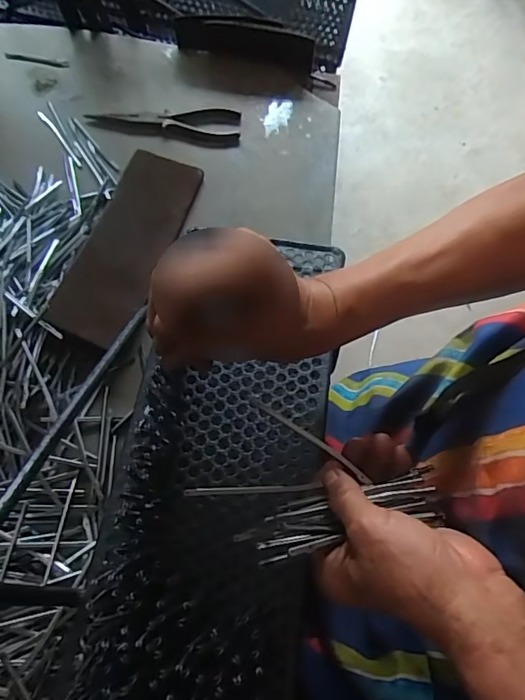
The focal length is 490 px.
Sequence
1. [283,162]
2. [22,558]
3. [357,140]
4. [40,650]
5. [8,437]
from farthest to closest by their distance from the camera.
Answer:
1. [357,140]
2. [283,162]
3. [8,437]
4. [22,558]
5. [40,650]

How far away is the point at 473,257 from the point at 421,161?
1.142 metres

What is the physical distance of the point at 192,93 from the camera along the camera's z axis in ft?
2.090

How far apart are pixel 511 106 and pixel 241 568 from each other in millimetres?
1579

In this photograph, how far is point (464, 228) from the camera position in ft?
1.068

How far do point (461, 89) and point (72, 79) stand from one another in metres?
1.253

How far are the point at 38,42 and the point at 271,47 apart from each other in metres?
0.316

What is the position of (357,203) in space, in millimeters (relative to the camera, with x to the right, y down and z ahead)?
(231, -357, 1206)

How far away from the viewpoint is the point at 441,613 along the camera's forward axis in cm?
23.8

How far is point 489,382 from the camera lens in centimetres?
36.3

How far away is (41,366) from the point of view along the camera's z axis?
0.481m

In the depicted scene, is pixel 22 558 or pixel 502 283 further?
pixel 22 558

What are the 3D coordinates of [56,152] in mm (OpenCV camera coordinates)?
(-249, -239, 598)

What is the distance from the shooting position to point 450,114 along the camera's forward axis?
55.43 inches

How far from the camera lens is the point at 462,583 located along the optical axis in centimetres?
24.1

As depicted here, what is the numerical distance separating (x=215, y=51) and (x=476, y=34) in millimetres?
1302

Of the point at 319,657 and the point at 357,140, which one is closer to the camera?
the point at 319,657

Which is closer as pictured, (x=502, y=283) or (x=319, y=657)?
(x=502, y=283)

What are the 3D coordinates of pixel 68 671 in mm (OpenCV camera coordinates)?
(-142, 235, 360)

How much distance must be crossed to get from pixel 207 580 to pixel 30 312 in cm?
30.2

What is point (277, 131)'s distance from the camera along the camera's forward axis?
62.3 cm

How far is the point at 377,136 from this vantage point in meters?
1.356

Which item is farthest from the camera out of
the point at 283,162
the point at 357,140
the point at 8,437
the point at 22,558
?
the point at 357,140
